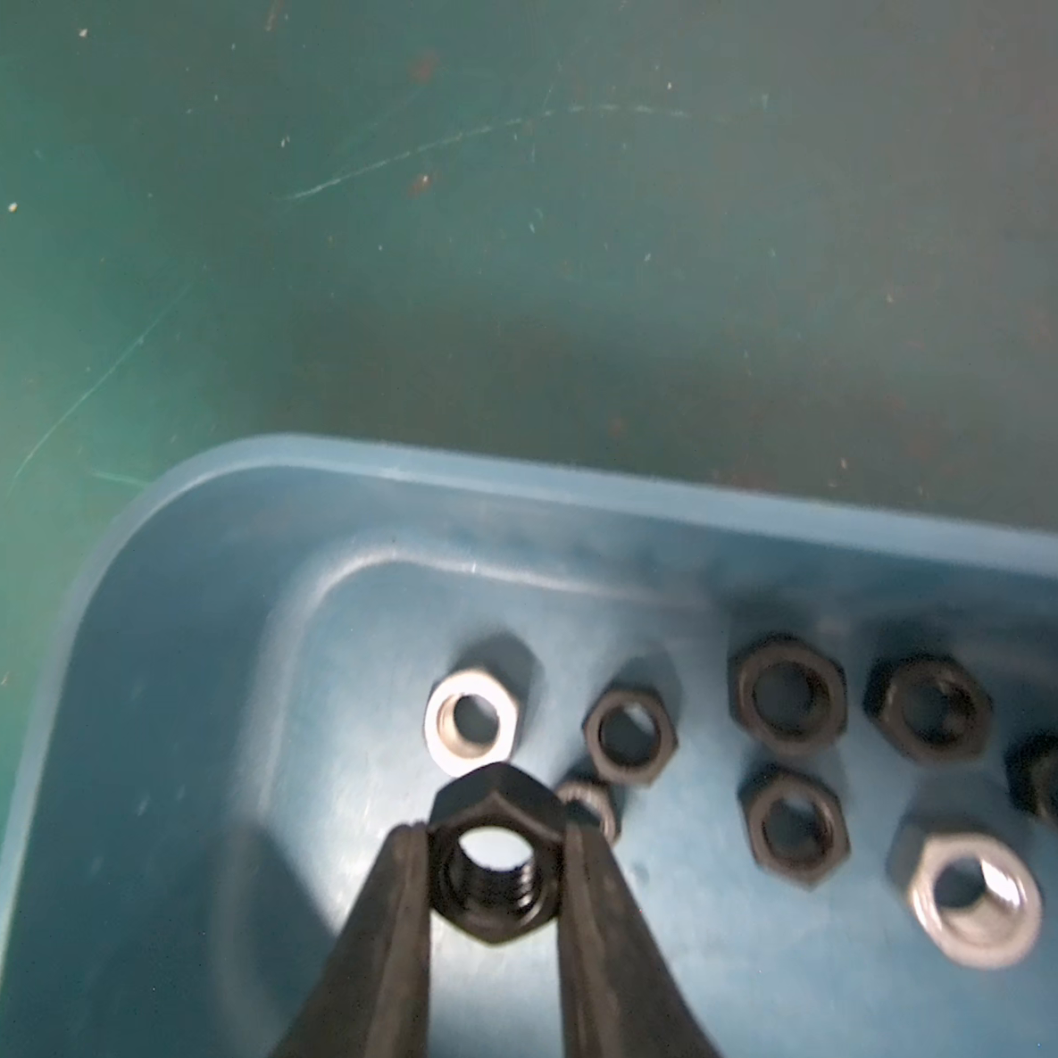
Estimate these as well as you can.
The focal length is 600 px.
Q1. When adding a border on one side to centre the silver nut at (984, 931), which side is left without a border, right or left?
A1. left

Q2. If the box drawn around the tiny black hexagonal metal nut at (805, 861) is expanded until it covers the silver nut at (984, 931) too, which vertical edge of the box stays where it was, the left or right one?
A2. left

Q3. In a per-half count of items, which half's total, right or left, does the tiny black hexagonal metal nut at (805, 861) add to?
A3. right

